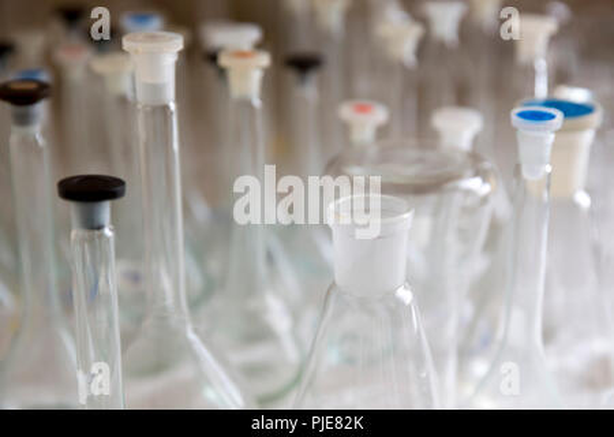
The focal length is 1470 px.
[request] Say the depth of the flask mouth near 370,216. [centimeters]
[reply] Around 56.2 centimeters
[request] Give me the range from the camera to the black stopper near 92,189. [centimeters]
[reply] Around 55.4 centimeters
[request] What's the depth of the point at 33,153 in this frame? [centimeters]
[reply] Around 66.0 centimeters
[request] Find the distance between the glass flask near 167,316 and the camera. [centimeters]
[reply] Around 64.6 centimeters
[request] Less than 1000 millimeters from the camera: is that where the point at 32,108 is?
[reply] Yes
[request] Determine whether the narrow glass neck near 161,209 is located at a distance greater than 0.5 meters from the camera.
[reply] Yes
